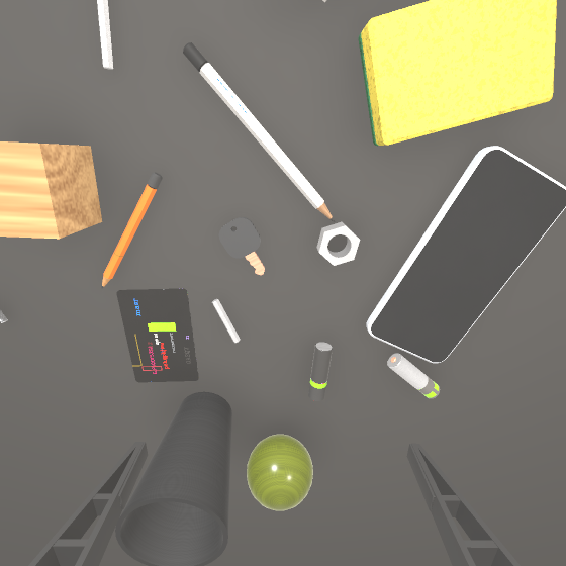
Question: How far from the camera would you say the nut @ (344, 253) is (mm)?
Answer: 236mm or so.

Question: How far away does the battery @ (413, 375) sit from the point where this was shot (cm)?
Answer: Its depth is about 27.0cm.

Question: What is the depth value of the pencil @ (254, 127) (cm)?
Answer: That's 20.6cm.

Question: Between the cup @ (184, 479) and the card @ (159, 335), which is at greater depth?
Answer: The card, I'd say.

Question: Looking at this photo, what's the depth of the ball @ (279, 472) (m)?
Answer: Roughly 0.260m.

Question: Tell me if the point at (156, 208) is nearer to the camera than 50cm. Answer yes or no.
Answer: yes

